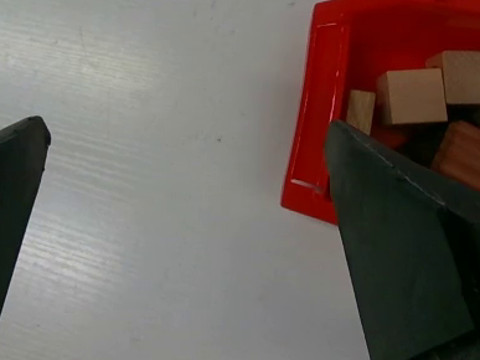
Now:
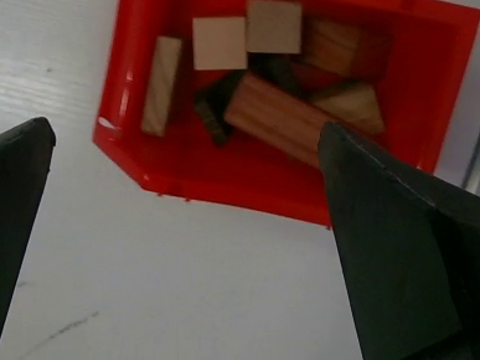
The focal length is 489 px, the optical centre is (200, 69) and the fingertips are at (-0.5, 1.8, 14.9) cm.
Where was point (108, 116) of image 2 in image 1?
[302, 176]
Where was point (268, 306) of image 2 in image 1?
out of view
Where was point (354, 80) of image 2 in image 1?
out of view
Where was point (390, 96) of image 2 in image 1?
out of view
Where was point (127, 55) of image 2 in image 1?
[319, 110]
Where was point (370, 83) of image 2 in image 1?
out of view
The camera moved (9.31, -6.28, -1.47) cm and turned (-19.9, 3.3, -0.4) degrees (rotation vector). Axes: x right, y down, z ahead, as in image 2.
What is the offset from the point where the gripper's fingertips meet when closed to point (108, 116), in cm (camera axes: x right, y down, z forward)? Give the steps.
Match in image 1: (302, 176)
Lens distortion: small
Corrected for the turn = (302, 176) rotated by (19.9, -3.3, 0.4) degrees = (271, 4)
Shift in x = 271 − 108 = 163 px
Pixels from centre = 271 − 200 = 71 px
Depth = (focal length × move right − pixels from centre × move ahead) ÷ shift = (489 × 9.31 − 71 × (-1.47)) ÷ 163 = (4552.59 − (-104.37)) ÷ 163 = 4656.96 ÷ 163 = 28.6 cm
Right of the camera = (x − centre x) × depth ÷ focal length = (108 − 200) × 28.6 ÷ 489 = -5.4 cm
Down from the camera = (y − centre y) × depth ÷ focal length = (116 − 69) × 28.6 ÷ 489 = 2.7 cm
From the fingertips = (right, down, depth) − fingertips = (-5.4, 2.7, 28.6) − (-0.5, 1.8, 14.9) = (-4.9, 0.9, 13.7) cm
Between the fingers? no
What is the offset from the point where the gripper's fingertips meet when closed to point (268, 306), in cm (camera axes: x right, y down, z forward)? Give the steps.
Match in image 1: out of view, so can't triangulate
Estimated depth ≈ 33.5 cm
Right of the camera = (x − centre x) × depth ÷ focal length = (268 − 200) × 33.5 ÷ 489 = 4.7 cm
Down from the camera = (y − centre y) × depth ÷ focal length = (306 − 69) × 33.5 ÷ 489 = 16.2 cm
From the fingertips = (right, down, depth) − fingertips = (4.7, 16.2, 33.5) − (-0.5, 1.8, 14.9) = (5.2, 14.4, 18.6) cm
Between the fingers? no
